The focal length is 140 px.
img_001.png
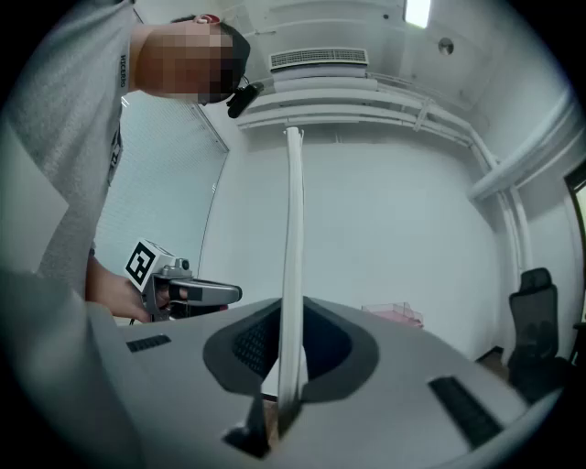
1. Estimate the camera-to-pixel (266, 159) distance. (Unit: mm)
~1312 millimeters
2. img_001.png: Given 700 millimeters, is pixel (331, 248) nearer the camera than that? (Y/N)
N
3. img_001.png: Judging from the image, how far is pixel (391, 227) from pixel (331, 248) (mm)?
~520 millimeters
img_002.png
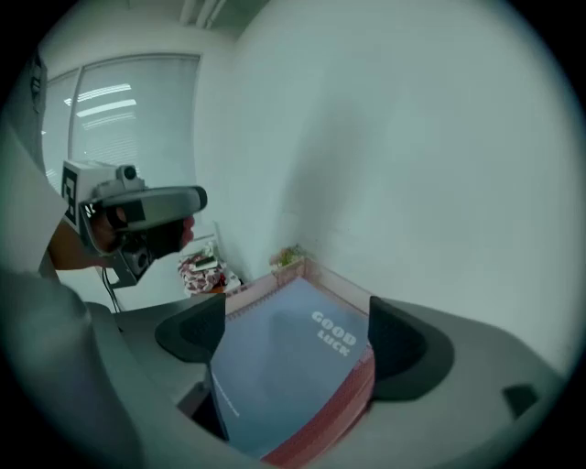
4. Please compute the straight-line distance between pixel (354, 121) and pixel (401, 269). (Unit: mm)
~395 millimeters
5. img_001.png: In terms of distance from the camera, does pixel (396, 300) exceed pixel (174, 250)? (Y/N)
Y
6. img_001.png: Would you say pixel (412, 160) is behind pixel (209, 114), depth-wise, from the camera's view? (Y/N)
Y
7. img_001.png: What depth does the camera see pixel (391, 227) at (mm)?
~967 millimeters
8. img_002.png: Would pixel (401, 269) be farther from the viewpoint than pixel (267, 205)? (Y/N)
N
